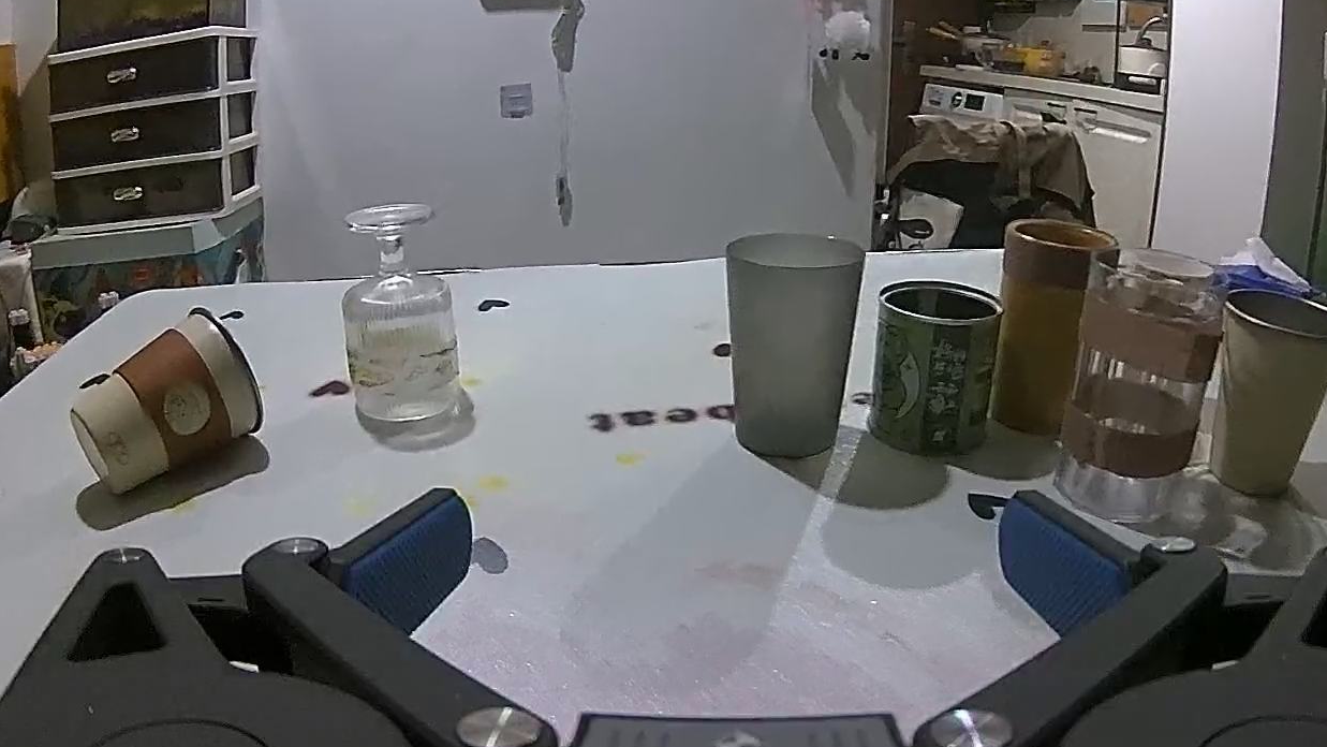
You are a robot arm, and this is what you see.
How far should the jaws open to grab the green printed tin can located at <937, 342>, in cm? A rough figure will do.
7 cm.
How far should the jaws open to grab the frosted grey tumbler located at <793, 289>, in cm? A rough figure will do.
6 cm.
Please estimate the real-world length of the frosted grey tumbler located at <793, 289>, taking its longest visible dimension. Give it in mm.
126 mm.
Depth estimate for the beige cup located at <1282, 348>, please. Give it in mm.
352 mm.
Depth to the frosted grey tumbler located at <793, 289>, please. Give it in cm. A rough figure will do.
40 cm.
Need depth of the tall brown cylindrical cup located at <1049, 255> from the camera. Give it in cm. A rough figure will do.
44 cm.
